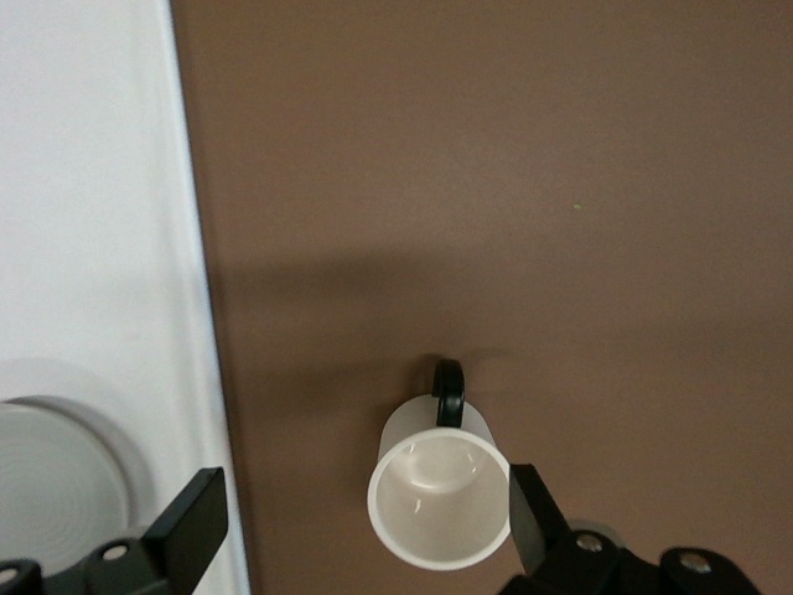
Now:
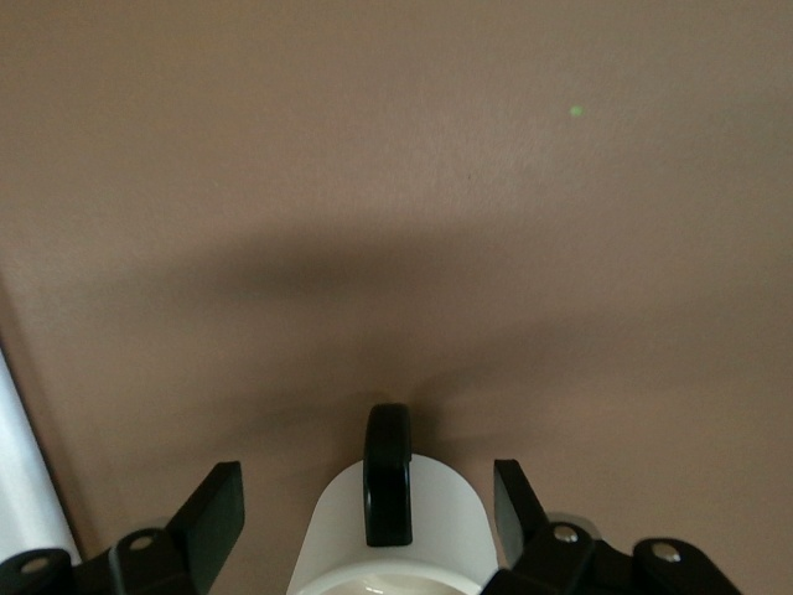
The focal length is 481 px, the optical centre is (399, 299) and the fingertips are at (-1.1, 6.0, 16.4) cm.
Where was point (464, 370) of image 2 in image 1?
[491, 348]
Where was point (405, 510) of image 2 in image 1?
[461, 413]
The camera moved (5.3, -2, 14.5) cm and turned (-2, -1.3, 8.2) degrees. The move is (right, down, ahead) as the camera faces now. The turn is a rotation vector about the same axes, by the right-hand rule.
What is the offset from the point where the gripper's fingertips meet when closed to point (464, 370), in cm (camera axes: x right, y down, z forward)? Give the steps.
In image 1: (491, 348)
Lens distortion: small
Without the rotation = (491, 348) rotated by (2, 1.3, -8.2) degrees = (507, 317)
Disparity in y = 317 - 370 = -53 px
Pixels from centre = 317 - 299 = 18 px
Depth = (focal length × move down - pixels from centre × move ahead) / disparity = (481 × (-2) - 18 × 14.5) / (-53) = (-962 - 261) / (-53) = -1223 / (-53) = 23.1 cm
Right of the camera = (x - centre x) × depth / focal length = (464 - 399) × 23.1 / 481 = 3.1 cm
Down from the camera = (y - centre y) × depth / focal length = (370 - 299) × 23.1 / 481 = 3.4 cm
Offset = (right, down, depth) - fingertips = (3.1, 3.4, 23.1) - (-1.1, 6.0, 16.4) = (4.2, -2.6, 6.7) cm
Is that point where the fingertips would close? no
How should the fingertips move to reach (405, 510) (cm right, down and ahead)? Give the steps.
In image 1: (461, 413)
Lens distortion: small
Without the rotation = (461, 413) rotated by (2, 1.3, -8.2) degrees = (486, 385)
Disparity in y = 385 - 510 = -125 px
Pixels from centre = 385 - 299 = 86 px
Depth = (focal length × move down - pixels from centre × move ahead) / disparity = (481 × (-2) - 86 × 14.5) / (-125) = (-962 - 1247) / (-125) = -2209 / (-125) = 17.7 cm
Right of the camera = (x - centre x) × depth / focal length = (405 - 399) × 17.7 / 481 = 0.2 cm
Down from the camera = (y - centre y) × depth / focal length = (510 - 299) × 17.7 / 481 = 7.8 cm
Offset = (right, down, depth) - fingertips = (0.2, 7.8, 17.7) - (-1.1, 6.0, 16.4) = (1.3, 1.8, 1.3) cm
Is that point where the fingertips would close? no
